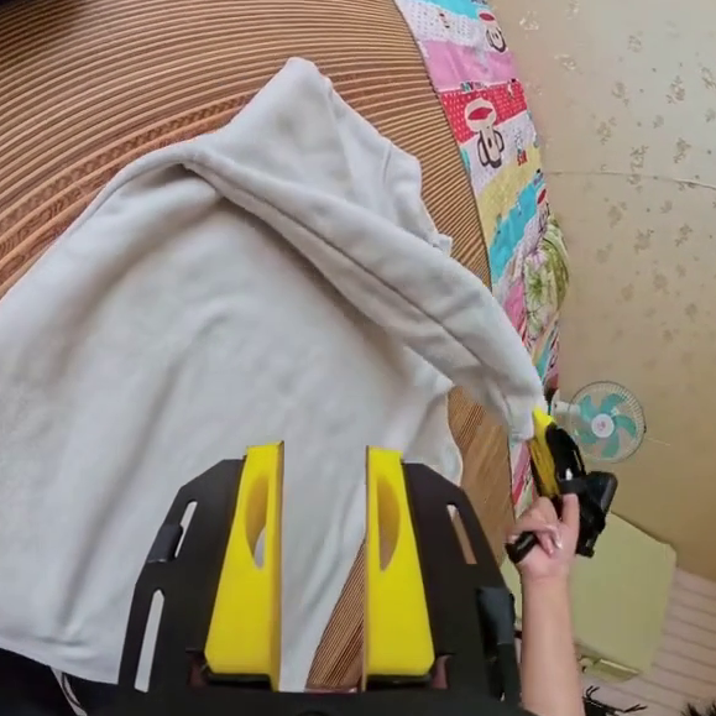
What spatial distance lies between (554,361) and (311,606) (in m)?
1.565

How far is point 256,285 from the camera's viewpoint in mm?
289

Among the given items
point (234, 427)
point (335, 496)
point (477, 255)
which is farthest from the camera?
point (477, 255)

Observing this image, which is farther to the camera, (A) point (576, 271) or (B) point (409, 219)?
(A) point (576, 271)

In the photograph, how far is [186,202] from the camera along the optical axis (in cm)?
23.0

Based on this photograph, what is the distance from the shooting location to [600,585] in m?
1.572

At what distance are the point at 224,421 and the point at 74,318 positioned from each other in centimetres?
13.8

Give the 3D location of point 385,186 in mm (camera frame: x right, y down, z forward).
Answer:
(34, -208, 405)

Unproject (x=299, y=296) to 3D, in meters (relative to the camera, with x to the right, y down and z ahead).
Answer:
(-0.053, -0.058, 0.324)

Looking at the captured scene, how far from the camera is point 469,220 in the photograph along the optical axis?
0.643 metres

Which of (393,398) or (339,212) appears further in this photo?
(393,398)

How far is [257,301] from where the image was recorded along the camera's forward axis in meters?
0.289

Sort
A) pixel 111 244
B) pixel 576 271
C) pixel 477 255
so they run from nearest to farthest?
pixel 111 244 < pixel 477 255 < pixel 576 271

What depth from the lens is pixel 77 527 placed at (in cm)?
16.3

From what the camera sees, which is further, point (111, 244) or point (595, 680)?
point (595, 680)

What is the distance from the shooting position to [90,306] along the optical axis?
181 millimetres

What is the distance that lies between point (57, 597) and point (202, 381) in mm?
196

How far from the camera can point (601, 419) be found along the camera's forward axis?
4.327 feet

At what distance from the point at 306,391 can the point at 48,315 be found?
0.748ft

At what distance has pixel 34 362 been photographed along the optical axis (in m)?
0.151

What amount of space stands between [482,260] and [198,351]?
624 mm

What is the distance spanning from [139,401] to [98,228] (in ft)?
0.395

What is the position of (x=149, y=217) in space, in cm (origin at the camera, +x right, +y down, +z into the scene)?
(-13.7, -10.5, 20.9)
